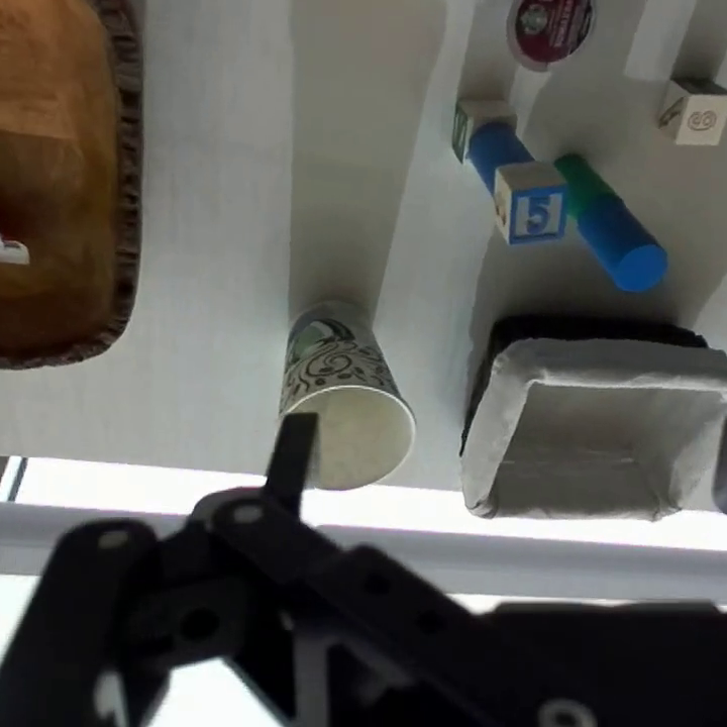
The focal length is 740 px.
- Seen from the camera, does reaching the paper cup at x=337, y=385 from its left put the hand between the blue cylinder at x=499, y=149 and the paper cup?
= no
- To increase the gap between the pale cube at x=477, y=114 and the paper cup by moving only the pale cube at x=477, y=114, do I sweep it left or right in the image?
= right
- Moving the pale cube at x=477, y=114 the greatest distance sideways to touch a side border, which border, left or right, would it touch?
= left
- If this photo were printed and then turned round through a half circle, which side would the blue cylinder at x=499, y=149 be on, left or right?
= left
